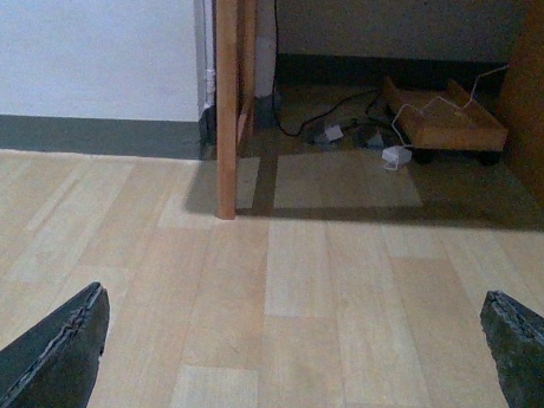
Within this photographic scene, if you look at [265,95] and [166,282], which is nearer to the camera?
[166,282]

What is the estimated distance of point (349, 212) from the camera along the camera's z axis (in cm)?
108.8

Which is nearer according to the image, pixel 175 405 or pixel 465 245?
pixel 175 405

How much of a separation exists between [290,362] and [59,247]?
524mm

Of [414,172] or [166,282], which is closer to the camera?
[166,282]

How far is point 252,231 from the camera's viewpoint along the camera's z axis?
101.2cm

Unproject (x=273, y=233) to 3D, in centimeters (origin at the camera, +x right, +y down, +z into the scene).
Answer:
(0.3, 6.3, 100.7)

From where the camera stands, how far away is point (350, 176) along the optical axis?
1.238 meters

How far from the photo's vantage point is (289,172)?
1252 mm

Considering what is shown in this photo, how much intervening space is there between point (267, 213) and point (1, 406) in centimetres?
101.2

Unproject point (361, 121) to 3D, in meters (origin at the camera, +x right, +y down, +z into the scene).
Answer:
(0.291, -0.271, 1.560)

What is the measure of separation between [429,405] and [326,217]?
487 millimetres

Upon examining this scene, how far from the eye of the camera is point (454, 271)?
0.921m

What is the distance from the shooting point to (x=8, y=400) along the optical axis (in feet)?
0.215

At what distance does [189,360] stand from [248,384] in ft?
0.329

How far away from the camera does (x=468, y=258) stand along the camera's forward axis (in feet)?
3.147

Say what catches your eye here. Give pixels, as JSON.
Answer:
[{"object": "wheeled wooden stand", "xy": [442, 123]}]

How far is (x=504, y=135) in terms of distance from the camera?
130.3 cm
